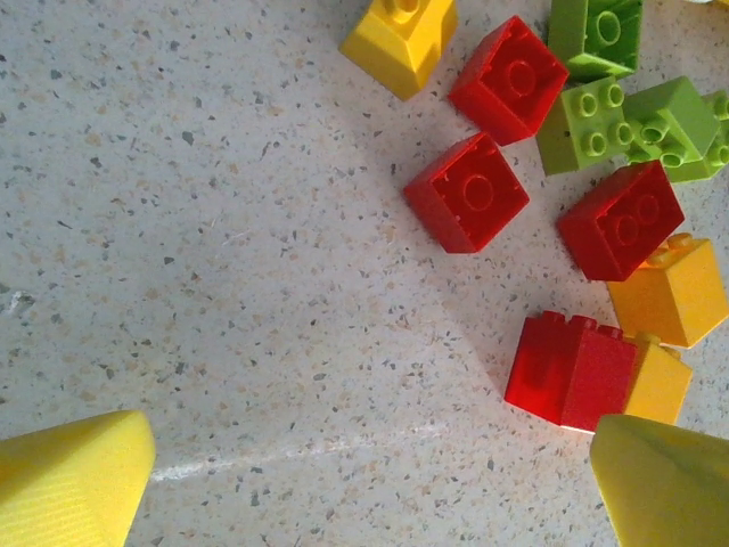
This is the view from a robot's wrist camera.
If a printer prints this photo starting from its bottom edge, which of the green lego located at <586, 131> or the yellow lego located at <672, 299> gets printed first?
the yellow lego
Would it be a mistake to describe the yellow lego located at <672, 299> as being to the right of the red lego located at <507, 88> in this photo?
no
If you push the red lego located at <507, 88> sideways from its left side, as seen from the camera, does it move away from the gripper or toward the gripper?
away from the gripper
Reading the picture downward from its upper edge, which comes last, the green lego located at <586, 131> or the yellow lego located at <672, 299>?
the yellow lego
